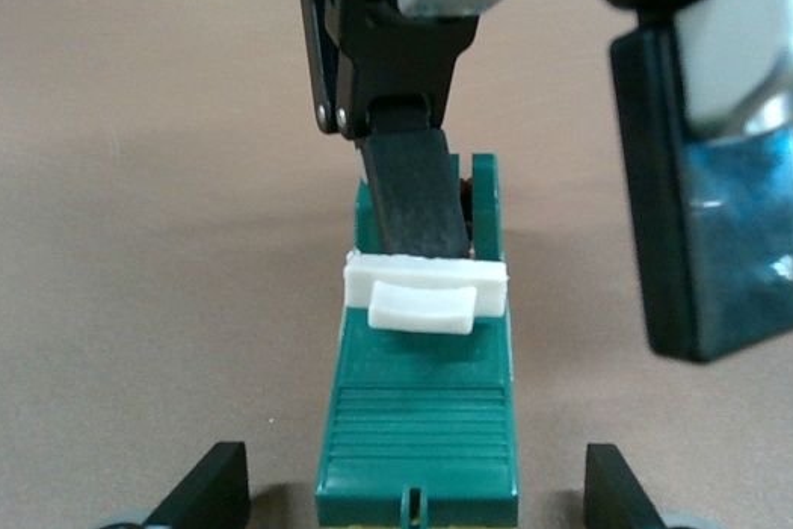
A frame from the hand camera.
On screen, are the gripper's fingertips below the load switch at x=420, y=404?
yes
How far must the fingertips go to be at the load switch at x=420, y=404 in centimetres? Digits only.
3.9
